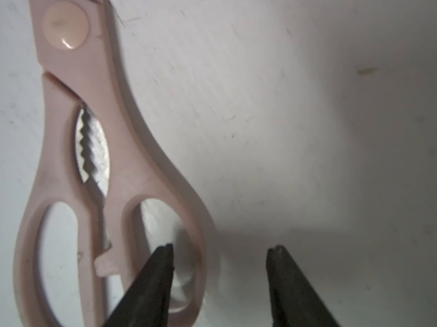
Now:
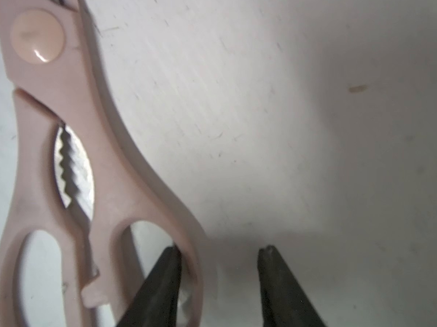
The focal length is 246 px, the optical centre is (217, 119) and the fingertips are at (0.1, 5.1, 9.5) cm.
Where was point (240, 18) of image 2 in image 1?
[251, 6]
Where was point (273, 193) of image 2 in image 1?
[285, 173]
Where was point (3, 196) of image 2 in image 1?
[32, 171]
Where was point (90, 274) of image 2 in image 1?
[103, 246]
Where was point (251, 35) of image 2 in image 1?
[261, 22]
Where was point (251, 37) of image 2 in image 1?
[261, 24]
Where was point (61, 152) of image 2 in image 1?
[82, 132]
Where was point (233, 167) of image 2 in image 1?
[246, 147]
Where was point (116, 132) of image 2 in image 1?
[131, 115]
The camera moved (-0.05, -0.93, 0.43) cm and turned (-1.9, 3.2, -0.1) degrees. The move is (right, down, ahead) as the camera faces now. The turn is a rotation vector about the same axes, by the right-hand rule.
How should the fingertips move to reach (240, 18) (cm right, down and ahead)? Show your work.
Same point in image 1: (251, 6)
Lens distortion: small
Without the rotation = (251, 6) rotated by (1.9, -3.2, 0.1) degrees = (238, -3)
Disparity in y = -3 - 18 = -21 px
Pixels from centre = -3 - 119 = -122 px
Depth = (focal length × move down - pixels from centre × move ahead) / disparity = (246 × (-0.93) - (-122) × 0.43) / (-21) = (-228.78 - (-52.46)) / (-21) = -176.32 / (-21) = 8.4 cm
Right of the camera ≈ 0.8 cm
Down from the camera ≈ -3.2 cm
From the fingertips = (right, down, depth) - fingertips = (0.8, -3.2, 8.4) - (0.1, 5.1, 9.5) = (0.7, -8.3, -1.1) cm
Is that point where the fingertips would close? no
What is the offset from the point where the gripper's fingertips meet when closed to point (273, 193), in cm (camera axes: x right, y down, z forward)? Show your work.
Same point in image 1: (285, 173)
Lens distortion: small
Without the rotation = (285, 173) rotated by (1.9, -3.2, 0.1) degrees = (270, 164)
Disparity in y = 164 - 193 = -29 px
Pixels from centre = 164 - 119 = 45 px
Depth = (focal length × move down - pixels from centre × move ahead) / disparity = (246 × (-0.93) - 45 × 0.43) / (-29) = (-228.78 - 19.35) / (-29) = -248.13 / (-29) = 8.6 cm
Right of the camera ≈ 2.0 cm
Down from the camera ≈ 2.4 cm
From the fingertips = (right, down, depth) - fingertips = (2.0, 2.4, 8.6) - (0.1, 5.1, 9.5) = (1.9, -2.7, -0.9) cm
Is that point where the fingertips would close? no
